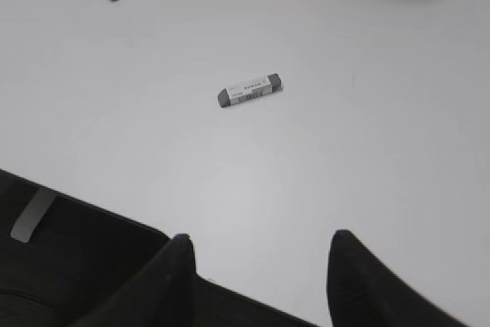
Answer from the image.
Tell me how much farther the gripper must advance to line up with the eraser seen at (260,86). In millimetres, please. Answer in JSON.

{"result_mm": 301}

